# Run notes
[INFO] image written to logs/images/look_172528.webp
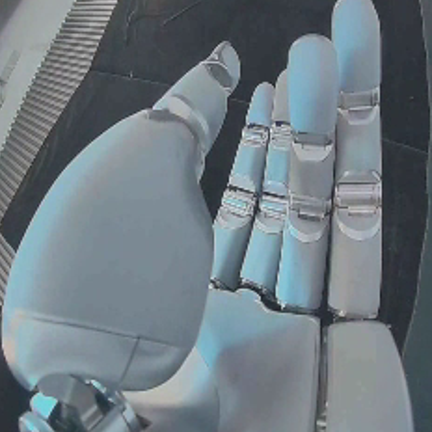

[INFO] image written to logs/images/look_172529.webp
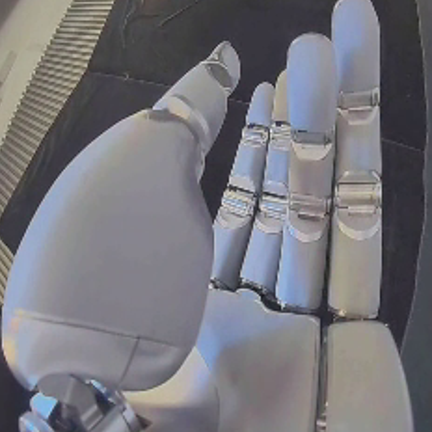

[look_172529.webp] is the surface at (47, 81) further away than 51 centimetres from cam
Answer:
yes
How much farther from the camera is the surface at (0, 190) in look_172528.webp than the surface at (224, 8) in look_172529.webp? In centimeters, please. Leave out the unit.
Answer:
25.6
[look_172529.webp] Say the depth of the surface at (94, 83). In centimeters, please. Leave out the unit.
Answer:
93.2
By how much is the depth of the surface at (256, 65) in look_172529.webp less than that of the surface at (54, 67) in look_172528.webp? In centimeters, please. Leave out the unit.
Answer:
32.9
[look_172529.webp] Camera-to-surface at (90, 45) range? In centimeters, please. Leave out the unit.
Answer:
102.2
